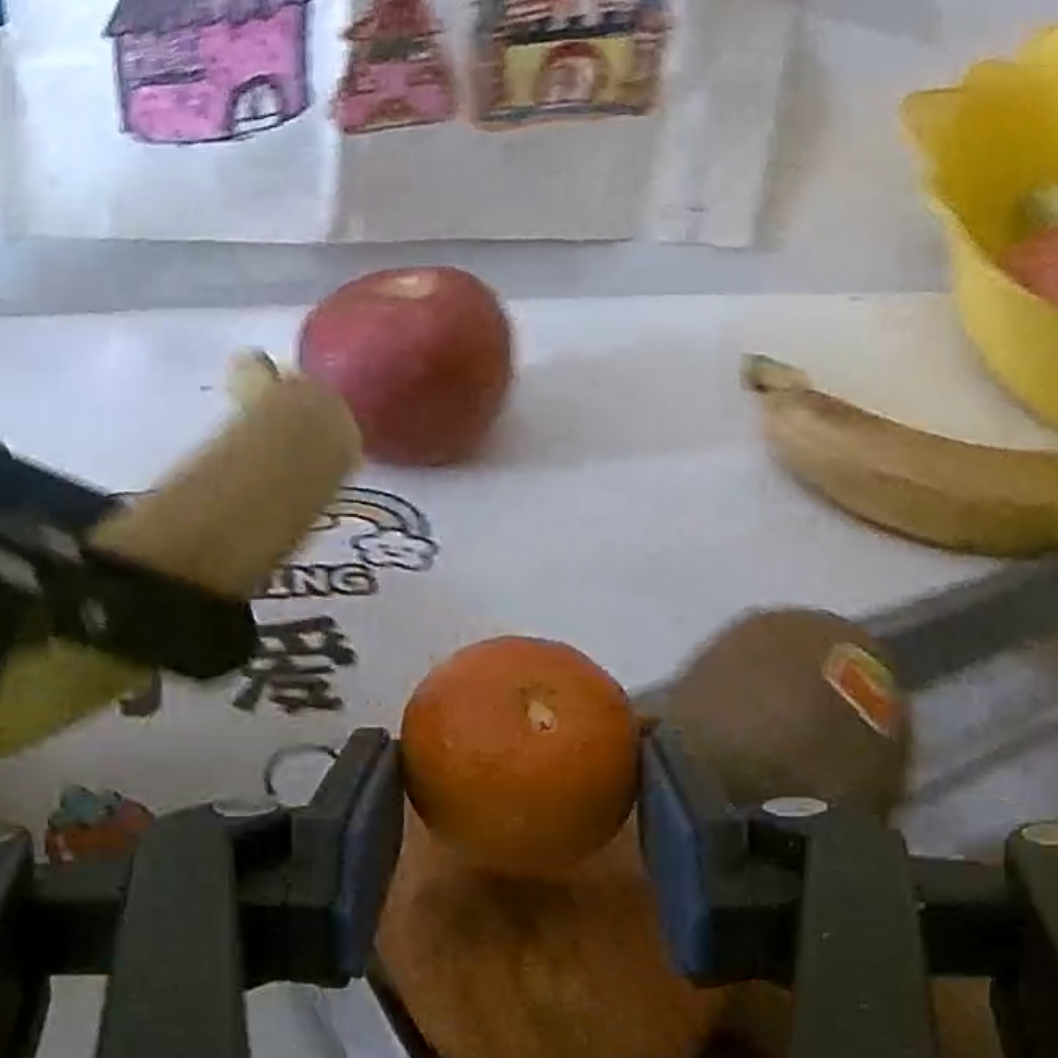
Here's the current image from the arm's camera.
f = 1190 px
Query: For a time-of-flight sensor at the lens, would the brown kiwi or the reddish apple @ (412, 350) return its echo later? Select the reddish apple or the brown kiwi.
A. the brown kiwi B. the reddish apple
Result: B.
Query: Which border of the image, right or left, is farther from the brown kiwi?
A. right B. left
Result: B.
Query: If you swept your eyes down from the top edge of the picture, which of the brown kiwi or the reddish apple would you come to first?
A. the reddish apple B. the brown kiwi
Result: A.
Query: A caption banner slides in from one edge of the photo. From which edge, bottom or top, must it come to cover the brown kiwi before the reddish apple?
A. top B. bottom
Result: B.
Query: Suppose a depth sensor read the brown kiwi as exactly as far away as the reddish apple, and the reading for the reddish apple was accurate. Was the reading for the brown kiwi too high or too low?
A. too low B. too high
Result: B.
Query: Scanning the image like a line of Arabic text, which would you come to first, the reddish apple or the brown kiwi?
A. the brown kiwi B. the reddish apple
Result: A.
